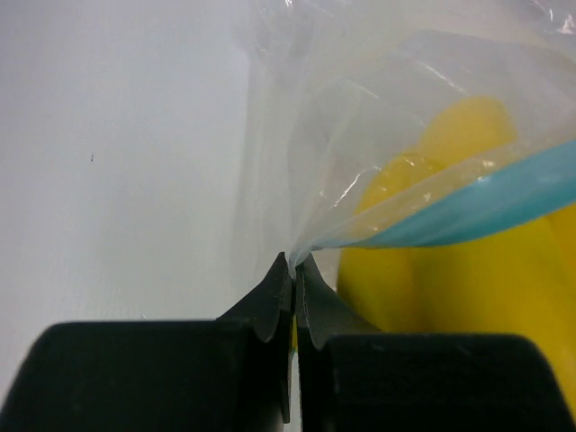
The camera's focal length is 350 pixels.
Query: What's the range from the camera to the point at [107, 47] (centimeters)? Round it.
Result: about 27 cm
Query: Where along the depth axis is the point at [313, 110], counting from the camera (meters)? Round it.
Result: about 0.26 m
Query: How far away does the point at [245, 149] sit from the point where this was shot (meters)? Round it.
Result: about 0.24 m
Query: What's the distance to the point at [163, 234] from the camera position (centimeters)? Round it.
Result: about 22 cm
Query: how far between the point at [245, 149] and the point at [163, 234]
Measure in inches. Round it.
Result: about 3 in
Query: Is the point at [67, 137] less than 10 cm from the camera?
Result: no
